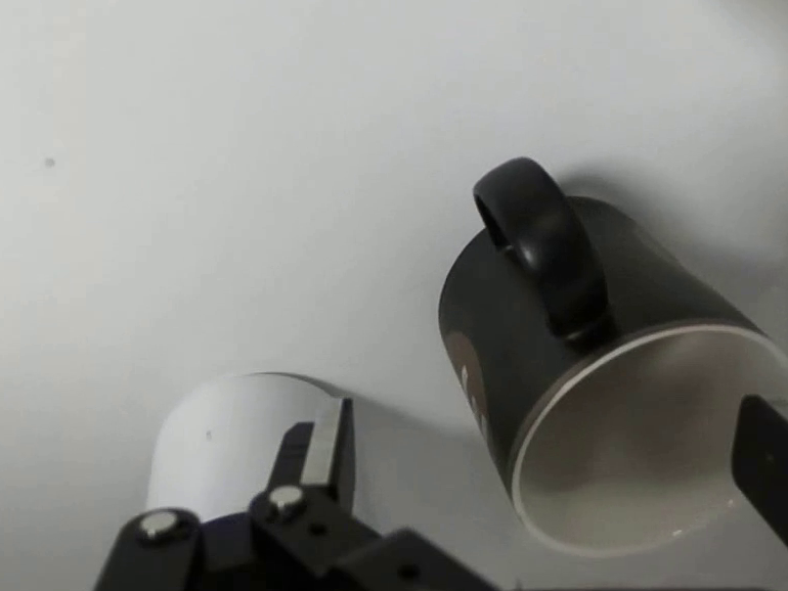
From the image, the width of the black mug seen at (567,366) is estimated at 83 millimetres.
The true length of the black mug seen at (567,366), not its pixel size, is 116 millimetres.
Of the black mug seen at (567,366) and the white mug seen at (219,448), the one with the larger depth is the white mug.
Measured in 3D, the distance from the white mug seen at (219,448) to the black mug seen at (567,366) is 122 millimetres.
